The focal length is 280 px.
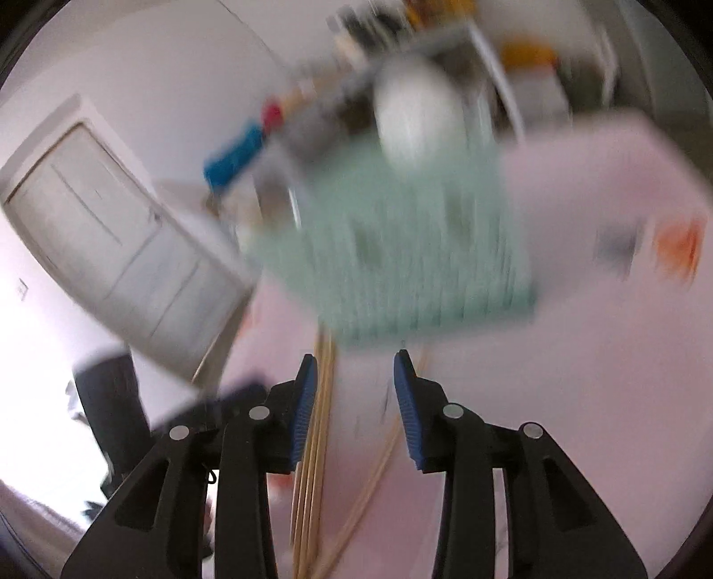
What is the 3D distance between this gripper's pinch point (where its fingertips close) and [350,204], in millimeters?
90

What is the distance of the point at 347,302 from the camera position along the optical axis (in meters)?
0.225

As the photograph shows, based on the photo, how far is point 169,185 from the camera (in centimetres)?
129.2

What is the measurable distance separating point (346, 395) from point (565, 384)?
0.182 metres

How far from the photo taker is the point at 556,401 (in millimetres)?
129

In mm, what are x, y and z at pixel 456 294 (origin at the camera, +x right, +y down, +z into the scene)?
(76, 0, 191)

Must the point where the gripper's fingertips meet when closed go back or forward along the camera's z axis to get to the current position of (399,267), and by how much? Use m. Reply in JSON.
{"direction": "forward", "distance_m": 0.054}

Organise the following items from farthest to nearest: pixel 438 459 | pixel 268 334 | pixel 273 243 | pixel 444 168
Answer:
1. pixel 268 334
2. pixel 273 243
3. pixel 444 168
4. pixel 438 459

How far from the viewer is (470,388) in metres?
0.175

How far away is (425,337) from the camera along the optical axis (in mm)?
228

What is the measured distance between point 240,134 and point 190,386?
1.743 metres

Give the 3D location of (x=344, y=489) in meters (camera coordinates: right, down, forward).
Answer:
(-0.007, 0.151, 0.174)

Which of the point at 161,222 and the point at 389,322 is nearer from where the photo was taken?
the point at 389,322

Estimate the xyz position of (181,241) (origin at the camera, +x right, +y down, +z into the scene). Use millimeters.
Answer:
(-1176, -364, 1595)

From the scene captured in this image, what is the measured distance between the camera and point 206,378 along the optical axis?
1518 millimetres

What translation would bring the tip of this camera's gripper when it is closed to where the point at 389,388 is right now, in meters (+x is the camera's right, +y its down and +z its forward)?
(0.029, 0.041, 0.087)

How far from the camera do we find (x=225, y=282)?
1841 millimetres

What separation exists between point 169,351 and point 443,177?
6.345 feet

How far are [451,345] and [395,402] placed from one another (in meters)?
0.064

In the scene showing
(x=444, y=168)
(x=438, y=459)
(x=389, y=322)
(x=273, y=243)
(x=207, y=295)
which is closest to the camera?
(x=438, y=459)

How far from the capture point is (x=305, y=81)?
34.99 inches

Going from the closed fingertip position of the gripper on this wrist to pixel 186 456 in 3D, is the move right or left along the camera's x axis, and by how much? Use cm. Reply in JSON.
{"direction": "left", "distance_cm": 4.8}

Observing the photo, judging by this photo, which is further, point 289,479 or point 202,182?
point 202,182

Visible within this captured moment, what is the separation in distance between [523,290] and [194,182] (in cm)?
179.6

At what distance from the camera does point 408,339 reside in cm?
23.8

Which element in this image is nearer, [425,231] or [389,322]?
[425,231]

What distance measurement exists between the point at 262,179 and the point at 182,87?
4.298 ft
